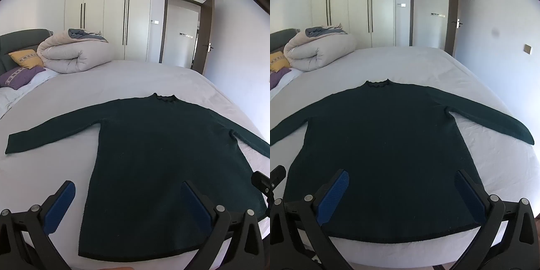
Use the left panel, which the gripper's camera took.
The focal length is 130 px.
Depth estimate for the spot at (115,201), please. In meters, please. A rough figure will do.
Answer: about 0.19 m
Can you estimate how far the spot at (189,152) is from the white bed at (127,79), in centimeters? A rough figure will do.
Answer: about 63 cm
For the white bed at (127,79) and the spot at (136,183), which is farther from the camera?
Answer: the white bed at (127,79)
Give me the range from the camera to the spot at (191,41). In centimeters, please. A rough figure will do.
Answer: about 251 cm
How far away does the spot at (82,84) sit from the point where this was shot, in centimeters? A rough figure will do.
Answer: about 66 cm
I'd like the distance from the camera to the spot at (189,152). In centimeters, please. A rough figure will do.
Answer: about 28 cm
